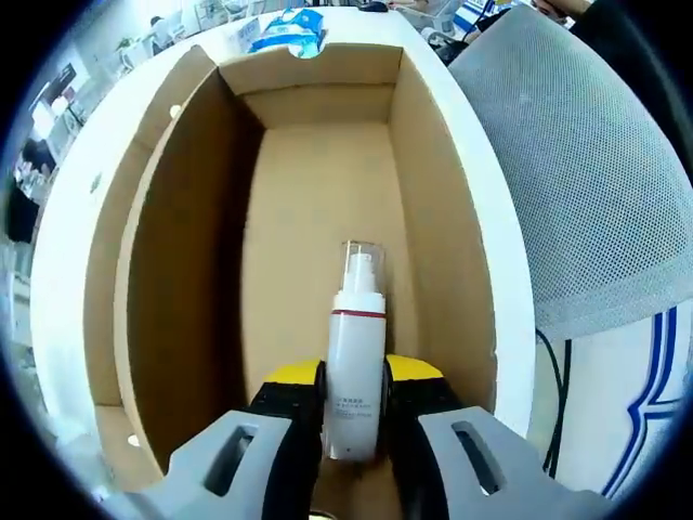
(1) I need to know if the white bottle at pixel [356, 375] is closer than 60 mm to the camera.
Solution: no
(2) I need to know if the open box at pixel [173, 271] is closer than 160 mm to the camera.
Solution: yes
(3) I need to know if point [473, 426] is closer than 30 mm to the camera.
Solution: no
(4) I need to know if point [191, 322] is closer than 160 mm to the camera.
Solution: yes
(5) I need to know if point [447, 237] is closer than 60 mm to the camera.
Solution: no
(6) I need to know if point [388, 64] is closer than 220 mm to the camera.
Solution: yes
